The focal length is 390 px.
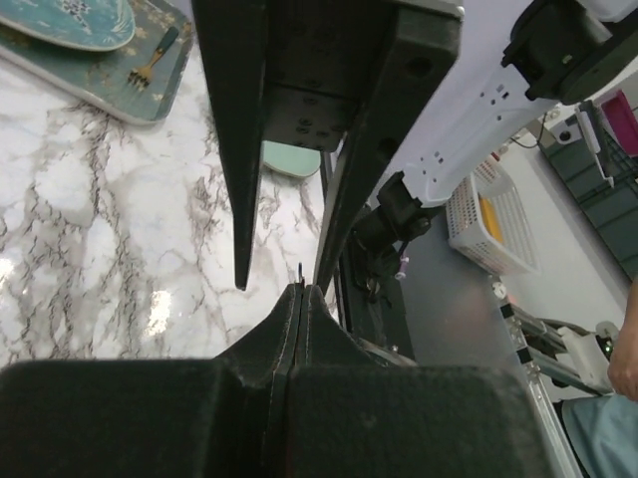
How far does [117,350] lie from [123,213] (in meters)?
0.136

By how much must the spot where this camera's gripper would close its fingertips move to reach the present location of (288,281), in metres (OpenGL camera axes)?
(-0.035, -0.028, -0.334)

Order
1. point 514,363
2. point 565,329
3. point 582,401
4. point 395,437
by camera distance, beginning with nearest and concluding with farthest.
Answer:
point 395,437
point 514,363
point 582,401
point 565,329

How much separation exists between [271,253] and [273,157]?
172mm

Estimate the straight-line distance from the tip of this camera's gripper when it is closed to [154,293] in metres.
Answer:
0.253

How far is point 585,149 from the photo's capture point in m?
2.371

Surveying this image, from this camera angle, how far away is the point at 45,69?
0.397 meters

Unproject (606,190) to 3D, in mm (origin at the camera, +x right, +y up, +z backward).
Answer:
(1630, 304, -2209)

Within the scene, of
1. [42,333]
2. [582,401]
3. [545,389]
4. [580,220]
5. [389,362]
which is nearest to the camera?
[42,333]

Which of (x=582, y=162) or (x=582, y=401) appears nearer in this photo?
(x=582, y=401)

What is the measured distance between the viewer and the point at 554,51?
355mm

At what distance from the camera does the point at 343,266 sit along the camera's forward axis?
57.5 cm

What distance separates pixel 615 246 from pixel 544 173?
2.225 feet

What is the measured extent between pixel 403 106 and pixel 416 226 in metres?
0.433

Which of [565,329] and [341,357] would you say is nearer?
[341,357]

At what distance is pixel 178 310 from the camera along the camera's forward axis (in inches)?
14.25

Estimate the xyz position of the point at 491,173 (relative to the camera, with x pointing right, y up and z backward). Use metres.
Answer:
(0.478, 0.197, -1.092)

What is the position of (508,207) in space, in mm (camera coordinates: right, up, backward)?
(512, 99, -1063)

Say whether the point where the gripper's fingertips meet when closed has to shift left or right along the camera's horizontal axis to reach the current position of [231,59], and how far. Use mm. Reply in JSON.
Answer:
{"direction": "left", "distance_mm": 22}

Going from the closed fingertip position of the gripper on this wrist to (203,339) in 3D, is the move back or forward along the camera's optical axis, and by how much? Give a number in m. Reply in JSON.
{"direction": "forward", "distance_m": 0.215}

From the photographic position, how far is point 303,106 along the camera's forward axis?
17.0 cm

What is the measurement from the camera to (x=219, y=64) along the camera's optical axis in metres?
0.124

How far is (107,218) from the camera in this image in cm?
36.1

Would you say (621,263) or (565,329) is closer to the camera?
(565,329)

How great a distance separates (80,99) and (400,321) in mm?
503

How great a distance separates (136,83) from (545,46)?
0.454m

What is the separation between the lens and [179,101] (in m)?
0.527
